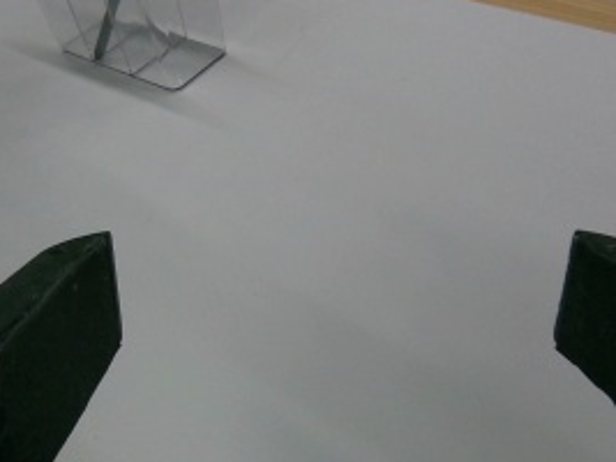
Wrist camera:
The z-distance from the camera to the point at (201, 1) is 12.6 in.
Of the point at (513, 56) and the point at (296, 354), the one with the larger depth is the point at (513, 56).
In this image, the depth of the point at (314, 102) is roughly 12.7 in.
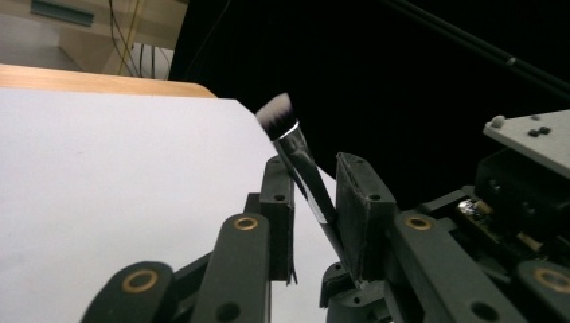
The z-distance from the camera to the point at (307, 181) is 3.7 in.
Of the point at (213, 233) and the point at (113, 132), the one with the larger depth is the point at (113, 132).
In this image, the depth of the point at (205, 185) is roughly 13.4 in.
